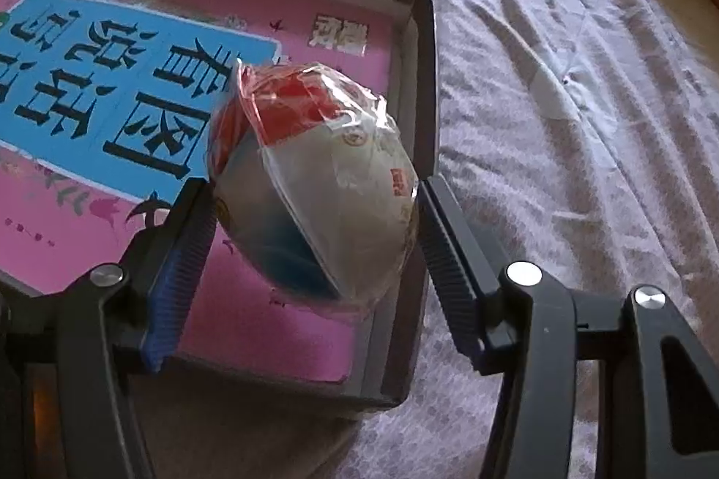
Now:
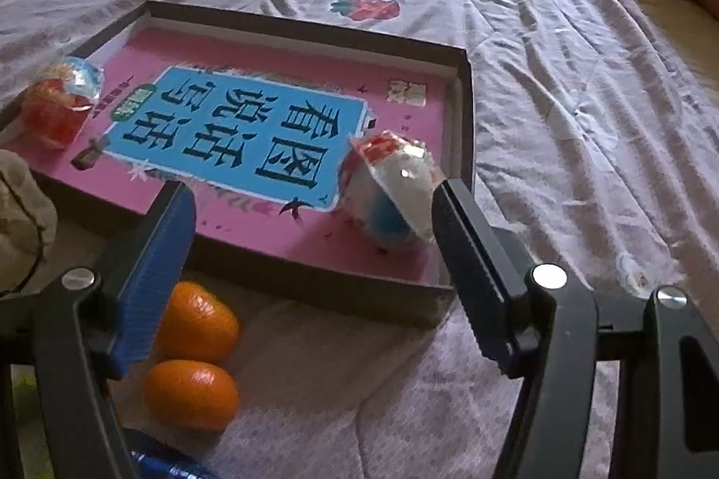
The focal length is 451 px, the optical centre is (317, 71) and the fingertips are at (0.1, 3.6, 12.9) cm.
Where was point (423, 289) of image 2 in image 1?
[337, 397]
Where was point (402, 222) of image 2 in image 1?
[308, 254]
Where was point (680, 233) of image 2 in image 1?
[696, 262]
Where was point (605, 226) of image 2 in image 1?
[613, 255]
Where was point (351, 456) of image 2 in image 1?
out of view
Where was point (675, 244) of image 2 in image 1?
[689, 276]
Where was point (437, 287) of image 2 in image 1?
[359, 397]
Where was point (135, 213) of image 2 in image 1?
out of view
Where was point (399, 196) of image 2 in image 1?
[303, 201]
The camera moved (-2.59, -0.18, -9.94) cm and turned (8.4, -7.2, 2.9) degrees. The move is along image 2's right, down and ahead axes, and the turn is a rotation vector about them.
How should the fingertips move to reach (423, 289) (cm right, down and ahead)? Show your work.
Same point in image 1: (337, 397)
Lens distortion: too large to triangulate
Depth by eye: about 17.3 cm
Right of the camera: about 4.5 cm
Down from the camera: about 9.3 cm
Offset = (right, down, depth) - fingertips = (4.5, 9.3, 17.3) - (0.1, 3.6, 12.9) = (4.4, 5.7, 4.4) cm
Would the fingertips close on that exact spot? no
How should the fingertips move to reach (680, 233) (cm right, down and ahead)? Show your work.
Same point in image 1: (696, 262)
Lens distortion: too large to triangulate
Depth by eye: about 20.9 cm
Right of the camera: about 23.8 cm
Down from the camera: about 10.6 cm
Offset = (right, down, depth) - fingertips = (23.8, 10.6, 20.9) - (0.1, 3.6, 12.9) = (23.7, 7.0, 8.0) cm
Would the fingertips close on that exact spot? no
